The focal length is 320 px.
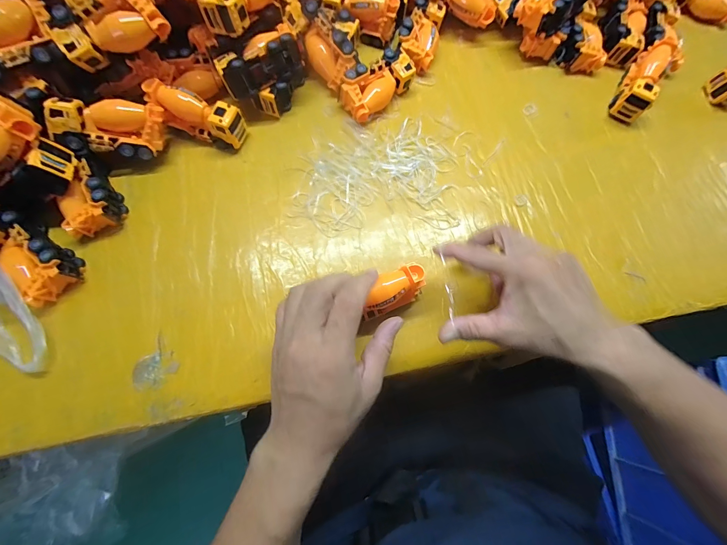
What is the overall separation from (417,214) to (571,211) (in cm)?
19.4

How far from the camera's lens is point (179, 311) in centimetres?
34.2

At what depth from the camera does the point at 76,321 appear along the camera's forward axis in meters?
0.326

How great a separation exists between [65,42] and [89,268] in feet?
0.744

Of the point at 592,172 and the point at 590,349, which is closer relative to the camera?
the point at 590,349

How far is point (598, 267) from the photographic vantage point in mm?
380

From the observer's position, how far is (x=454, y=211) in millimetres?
396

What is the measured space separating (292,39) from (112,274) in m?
0.332

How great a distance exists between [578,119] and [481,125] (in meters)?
0.140

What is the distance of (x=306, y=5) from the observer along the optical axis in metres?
0.394

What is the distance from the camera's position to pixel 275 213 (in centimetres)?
38.0

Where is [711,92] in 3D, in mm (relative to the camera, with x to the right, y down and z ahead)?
(504, -260, 468)

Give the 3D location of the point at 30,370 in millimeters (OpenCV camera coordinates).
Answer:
(-320, 95, 310)

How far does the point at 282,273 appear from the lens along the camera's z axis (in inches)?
14.14

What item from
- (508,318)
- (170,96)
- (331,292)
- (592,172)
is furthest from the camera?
(592,172)

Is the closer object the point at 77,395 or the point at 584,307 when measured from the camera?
the point at 584,307

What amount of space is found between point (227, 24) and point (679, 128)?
1.984 feet

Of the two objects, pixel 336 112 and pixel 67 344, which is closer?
pixel 67 344

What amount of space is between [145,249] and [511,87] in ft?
1.710

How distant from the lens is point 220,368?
327 mm

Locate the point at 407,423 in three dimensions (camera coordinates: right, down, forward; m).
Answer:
(0.054, 0.184, 0.394)

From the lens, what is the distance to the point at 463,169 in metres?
0.415

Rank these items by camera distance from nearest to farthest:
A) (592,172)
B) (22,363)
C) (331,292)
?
(331,292), (22,363), (592,172)
